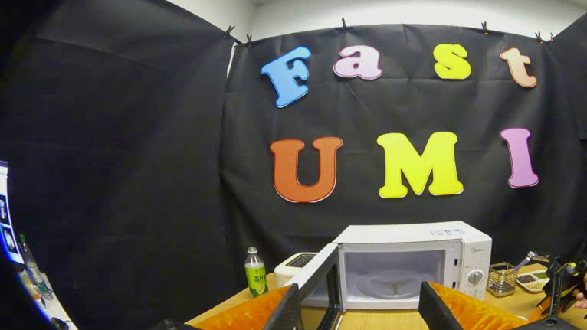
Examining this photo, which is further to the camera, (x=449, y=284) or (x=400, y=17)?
(x=400, y=17)

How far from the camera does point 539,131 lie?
0.651 metres

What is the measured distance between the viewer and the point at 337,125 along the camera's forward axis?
3.299 ft

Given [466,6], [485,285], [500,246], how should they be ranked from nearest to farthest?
[485,285] → [500,246] → [466,6]

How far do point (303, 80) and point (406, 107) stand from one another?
1.624 feet

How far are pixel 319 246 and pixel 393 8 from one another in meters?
1.575

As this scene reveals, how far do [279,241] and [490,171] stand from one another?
94.6 centimetres

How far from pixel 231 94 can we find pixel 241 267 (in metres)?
0.935

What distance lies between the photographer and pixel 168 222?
85.5 centimetres

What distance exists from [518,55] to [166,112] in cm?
169.4

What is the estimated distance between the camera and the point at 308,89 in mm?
1082

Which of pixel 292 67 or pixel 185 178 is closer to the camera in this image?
pixel 185 178

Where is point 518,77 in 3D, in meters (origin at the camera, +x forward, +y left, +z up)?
(0.728, -1.018, 0.523)

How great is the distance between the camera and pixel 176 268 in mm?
828

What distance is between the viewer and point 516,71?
734 mm

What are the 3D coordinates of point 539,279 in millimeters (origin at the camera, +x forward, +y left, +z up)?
(388, -737, -419)

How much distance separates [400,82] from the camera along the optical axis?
952mm

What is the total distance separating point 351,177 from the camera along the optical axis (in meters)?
0.944

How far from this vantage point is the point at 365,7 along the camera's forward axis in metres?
1.300

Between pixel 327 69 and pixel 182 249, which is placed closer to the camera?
pixel 182 249

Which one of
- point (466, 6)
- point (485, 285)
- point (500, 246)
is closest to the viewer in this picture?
point (485, 285)

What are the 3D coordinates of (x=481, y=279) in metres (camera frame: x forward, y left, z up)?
(0.401, -0.436, -0.325)

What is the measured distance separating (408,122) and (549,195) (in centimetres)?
75.9
